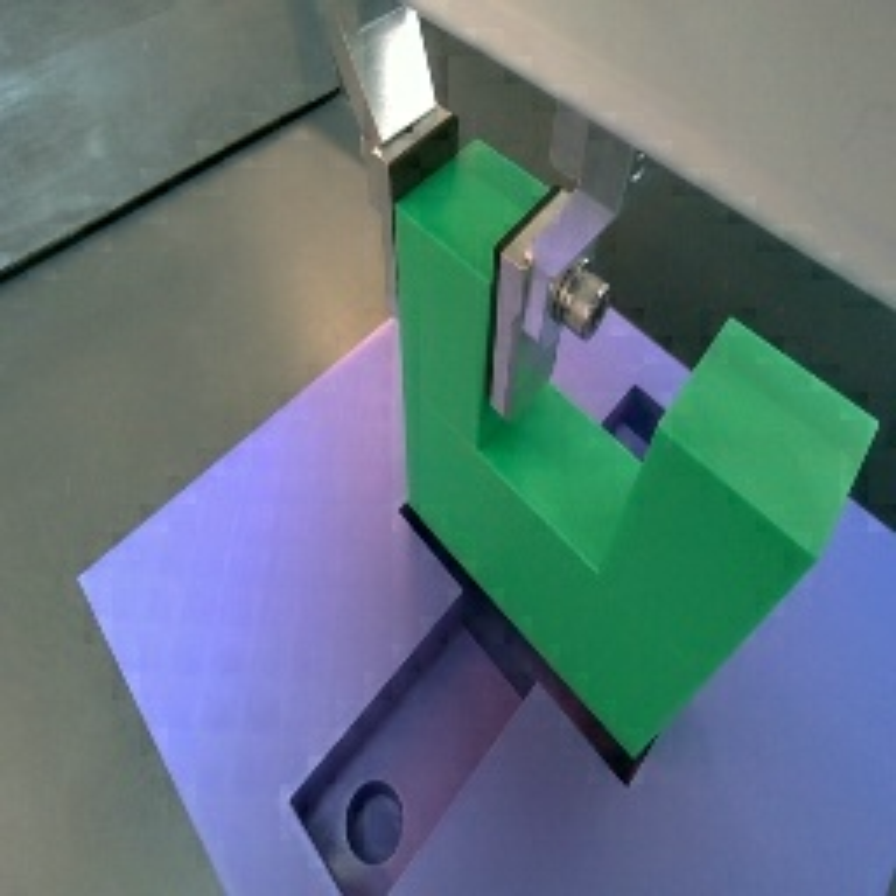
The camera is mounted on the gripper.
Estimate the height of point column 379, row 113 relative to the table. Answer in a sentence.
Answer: Its height is 16.6 cm.
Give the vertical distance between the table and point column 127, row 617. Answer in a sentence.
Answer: Its height is 5.3 cm.
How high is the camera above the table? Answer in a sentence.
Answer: It's 22.9 cm up.
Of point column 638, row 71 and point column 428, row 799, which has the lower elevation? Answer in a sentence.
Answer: It's point column 428, row 799.
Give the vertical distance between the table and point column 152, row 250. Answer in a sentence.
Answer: It's 0.0 cm up.
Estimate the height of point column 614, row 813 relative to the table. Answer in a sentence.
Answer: Its height is 5.2 cm.
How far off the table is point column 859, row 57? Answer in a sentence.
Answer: It's 20.4 cm up.
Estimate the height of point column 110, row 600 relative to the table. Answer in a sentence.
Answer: Its height is 5.3 cm.
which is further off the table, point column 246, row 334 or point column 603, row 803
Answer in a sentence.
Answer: Point column 603, row 803 is higher.
